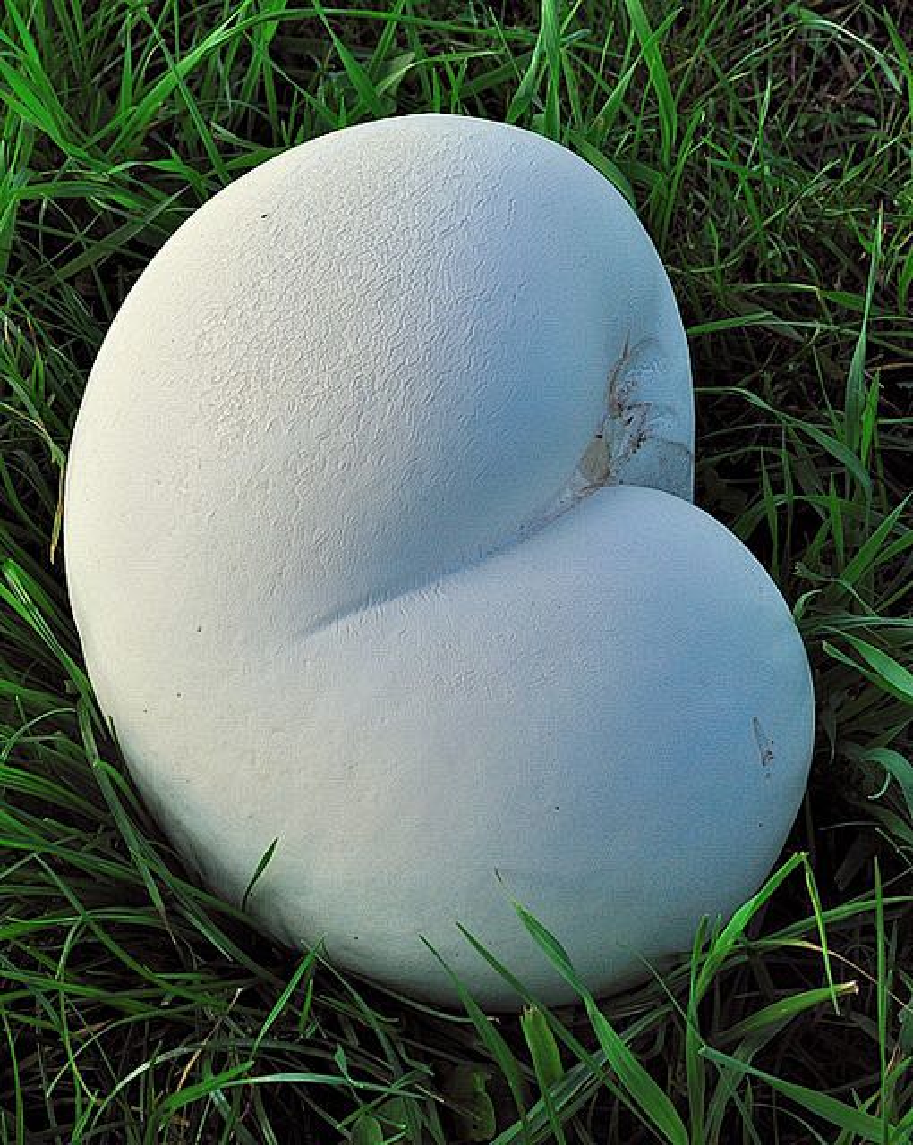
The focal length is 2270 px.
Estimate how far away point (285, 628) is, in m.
0.83
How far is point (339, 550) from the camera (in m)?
0.83
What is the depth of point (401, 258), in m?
0.85
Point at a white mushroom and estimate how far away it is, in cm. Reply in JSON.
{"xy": [430, 566], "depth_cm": 84.2}
